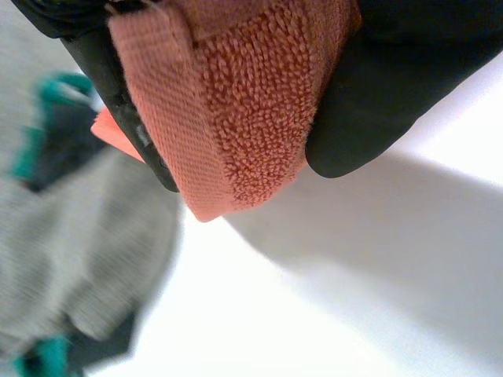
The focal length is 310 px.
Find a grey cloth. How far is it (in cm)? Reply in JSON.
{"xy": [88, 245], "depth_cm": 25.0}
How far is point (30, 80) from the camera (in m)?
0.563
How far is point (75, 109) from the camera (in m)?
0.396
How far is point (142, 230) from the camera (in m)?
0.264
